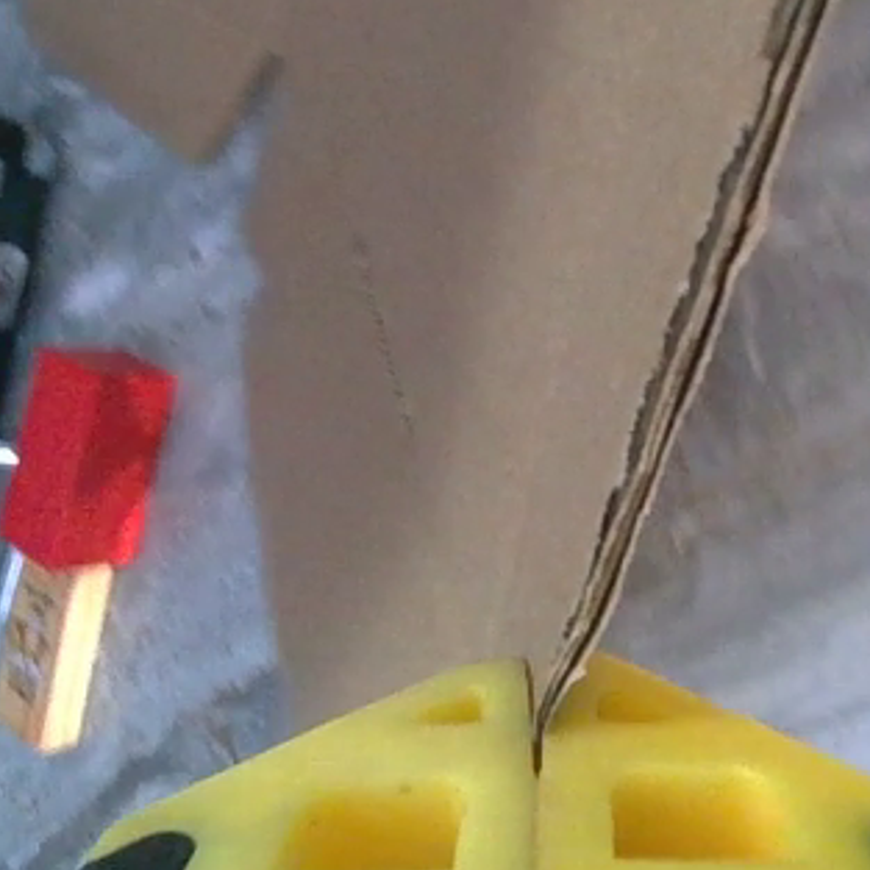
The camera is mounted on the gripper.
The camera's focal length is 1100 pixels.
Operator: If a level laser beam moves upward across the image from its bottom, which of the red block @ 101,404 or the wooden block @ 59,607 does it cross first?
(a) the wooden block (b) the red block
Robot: (a) the wooden block
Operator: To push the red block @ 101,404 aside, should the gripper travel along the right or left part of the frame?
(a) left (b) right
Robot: (a) left
